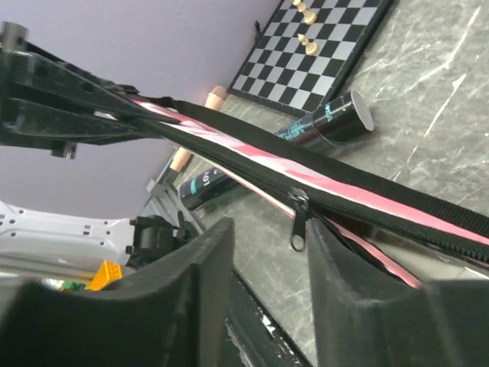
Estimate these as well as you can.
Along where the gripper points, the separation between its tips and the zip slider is 0.7 inches.
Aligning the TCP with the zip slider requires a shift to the right.
